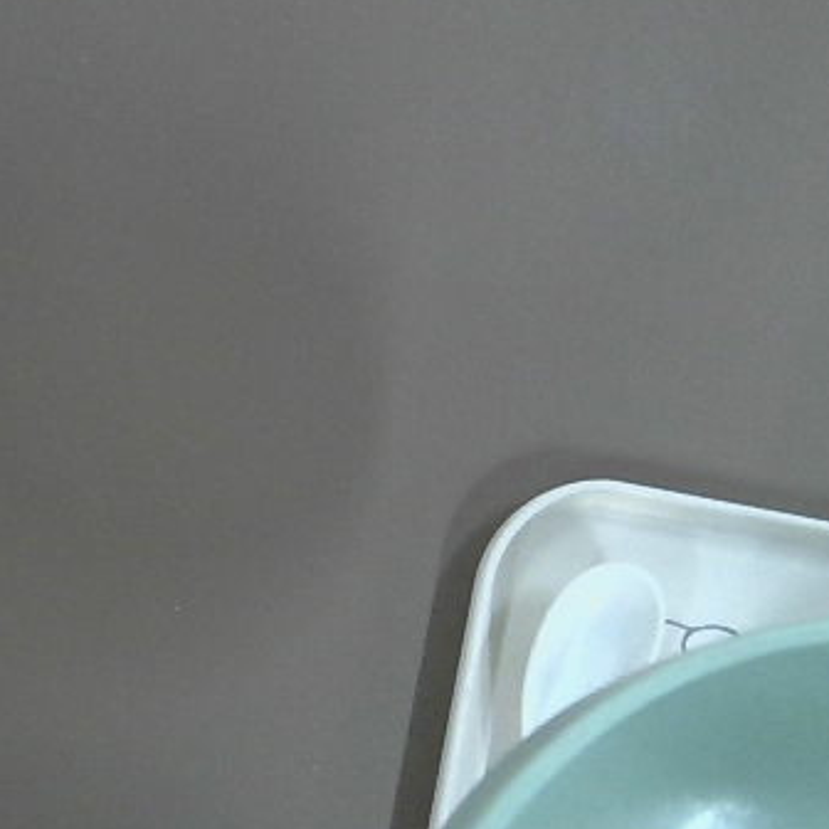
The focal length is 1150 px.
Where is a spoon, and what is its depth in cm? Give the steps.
Location: (600, 632)
Opposite edges: (527, 669), (659, 592)
Size in pixels = sqrt((659 - 527)^2 + (669 - 592)^2) = 153 px
Physical size: about 4.1 cm
Distance from the camera = focal length * physical size / size in pixels = 1150 * 4.1 / 153 = 30.8 cm
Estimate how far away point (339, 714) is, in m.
0.32
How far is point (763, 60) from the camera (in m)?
0.33
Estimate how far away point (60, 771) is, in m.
0.30
